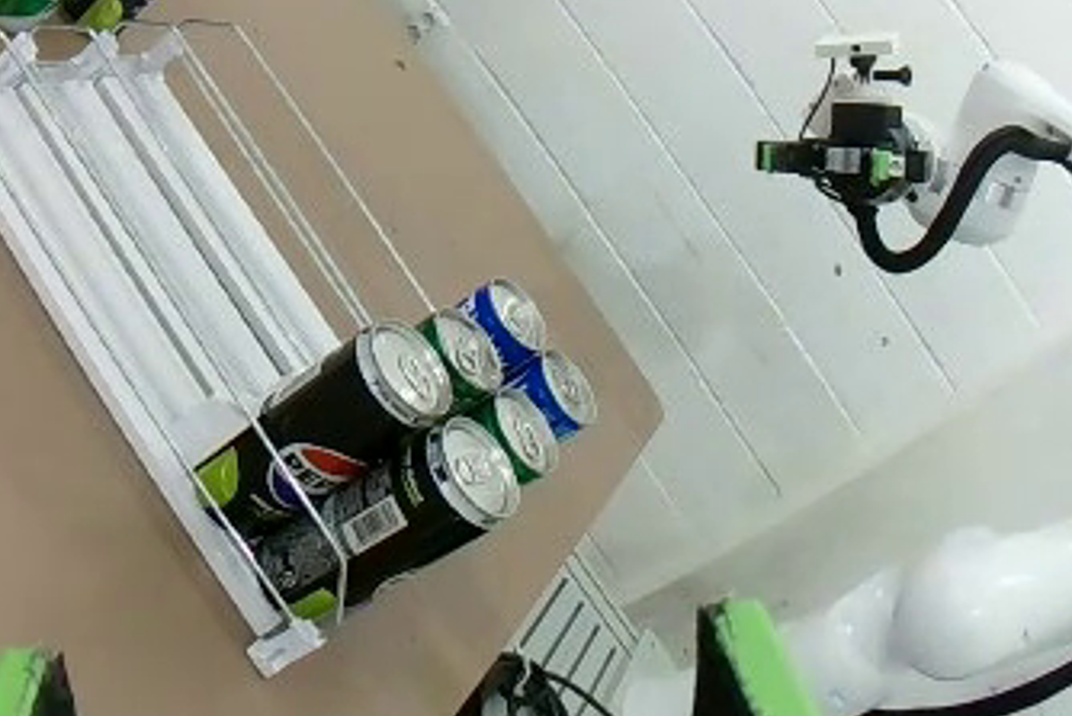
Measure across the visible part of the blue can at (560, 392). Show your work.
Actual size ≈ 4.7 cm
Endpoints: (533, 361), (585, 421)
Size in pixels = √((585 - 533)² + (421 - 361)²) = 79 px
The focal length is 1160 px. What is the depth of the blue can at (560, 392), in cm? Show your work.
Depth = focal length × actual size / size in pixels = 1160 × 4.7 / 79 = 69.0 cm
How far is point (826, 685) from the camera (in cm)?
94.4
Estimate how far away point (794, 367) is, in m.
2.067
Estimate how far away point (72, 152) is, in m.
0.665
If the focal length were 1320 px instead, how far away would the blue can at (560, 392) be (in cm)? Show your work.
Depth = focal length × actual size / size in pixels = 1320 × 4.7 / 79 = 78.5 cm
